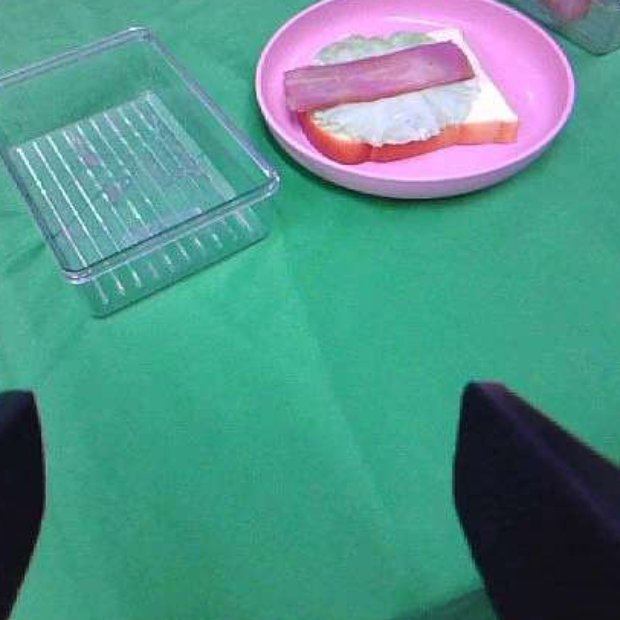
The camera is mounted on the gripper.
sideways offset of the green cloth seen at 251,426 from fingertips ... 0.6cm right
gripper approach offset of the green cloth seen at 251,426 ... 22.6cm
